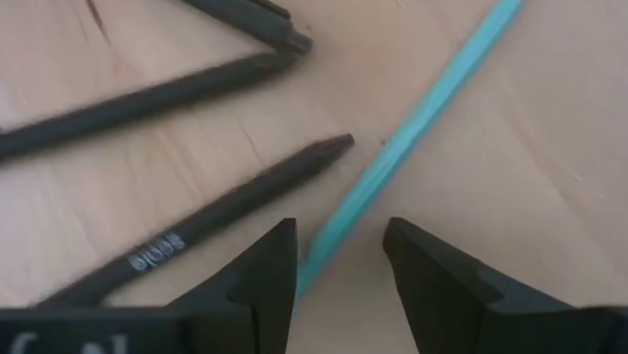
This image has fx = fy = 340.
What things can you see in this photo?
There are three dark pen-like objects, a light blue stick, a pale wood-look surface and the black jaws of a gripper.
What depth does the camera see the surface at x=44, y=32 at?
10.8 cm
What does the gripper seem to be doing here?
It seems to be lining up its open jaws around the light blue stick to pick it up.
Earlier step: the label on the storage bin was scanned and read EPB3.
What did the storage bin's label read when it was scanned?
EPB3
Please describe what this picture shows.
A slightly blurry close-up shows a black gripper with its jaws on either side of a light blue stick, with three dark pen-like objects to the left on a pale wood-look surface.
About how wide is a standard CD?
About 12 centimetres
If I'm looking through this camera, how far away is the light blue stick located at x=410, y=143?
9.9 cm
